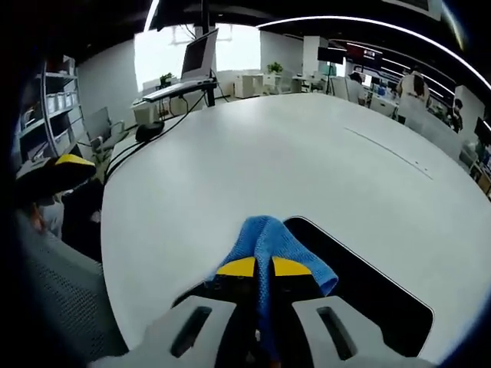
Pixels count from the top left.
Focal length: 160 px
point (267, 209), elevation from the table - 0.0 cm
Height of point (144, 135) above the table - 1.7 cm
